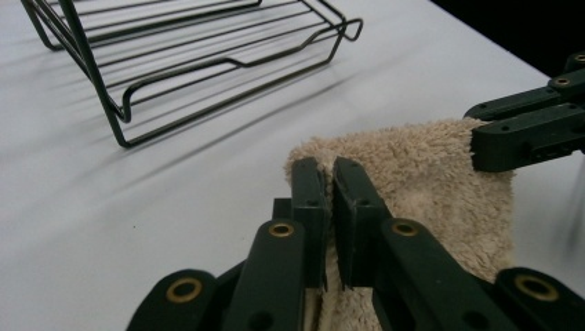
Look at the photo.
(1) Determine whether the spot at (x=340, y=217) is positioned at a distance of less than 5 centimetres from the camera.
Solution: no
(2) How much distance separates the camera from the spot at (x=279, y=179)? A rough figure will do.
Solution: That's 0.20 metres.
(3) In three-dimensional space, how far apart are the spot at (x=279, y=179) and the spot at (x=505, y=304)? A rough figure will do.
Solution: 0.15 metres
